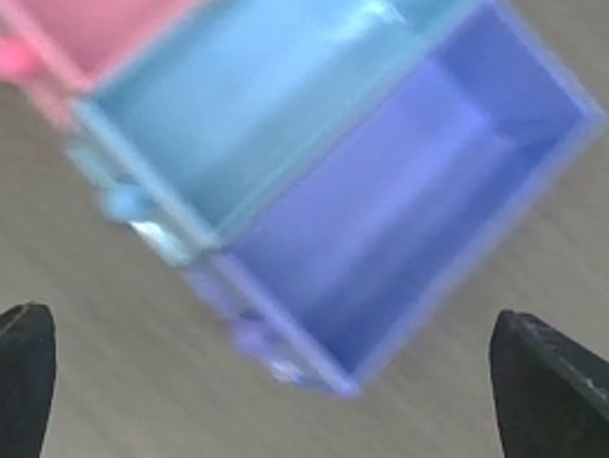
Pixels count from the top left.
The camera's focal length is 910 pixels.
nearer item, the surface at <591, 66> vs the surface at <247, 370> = The surface at <247, 370>.
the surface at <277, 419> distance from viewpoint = 40.9 cm.
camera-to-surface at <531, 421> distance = 12.6 cm.
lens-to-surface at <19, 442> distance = 13.0 cm.
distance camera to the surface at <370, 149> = 43.6 cm.
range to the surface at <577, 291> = 45.9 cm.
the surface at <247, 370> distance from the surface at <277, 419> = 2.6 cm.
